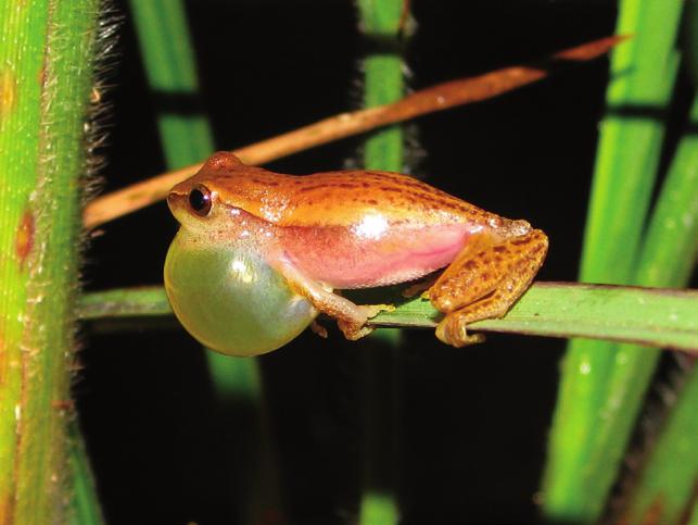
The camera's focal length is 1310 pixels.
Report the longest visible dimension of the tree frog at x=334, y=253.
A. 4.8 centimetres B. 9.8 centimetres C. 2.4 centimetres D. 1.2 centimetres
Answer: C. 2.4 centimetres
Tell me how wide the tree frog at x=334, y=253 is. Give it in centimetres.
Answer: 1.0 centimetres
